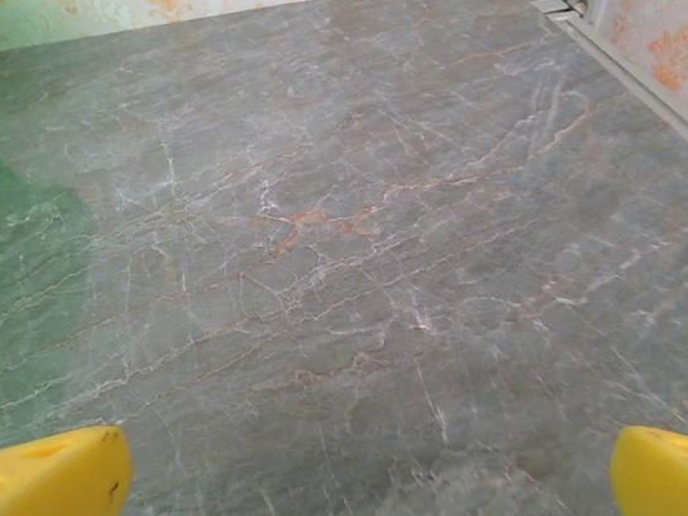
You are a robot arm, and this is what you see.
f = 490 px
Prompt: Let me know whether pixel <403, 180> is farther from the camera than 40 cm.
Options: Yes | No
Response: No

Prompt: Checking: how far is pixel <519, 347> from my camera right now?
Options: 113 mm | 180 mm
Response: 180 mm

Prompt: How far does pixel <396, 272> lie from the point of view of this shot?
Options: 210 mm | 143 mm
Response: 210 mm

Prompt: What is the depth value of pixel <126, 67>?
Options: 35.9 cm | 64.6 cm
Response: 35.9 cm

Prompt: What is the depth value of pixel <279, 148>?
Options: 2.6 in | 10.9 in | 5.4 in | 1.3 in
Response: 10.9 in

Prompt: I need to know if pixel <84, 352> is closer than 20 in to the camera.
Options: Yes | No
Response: Yes

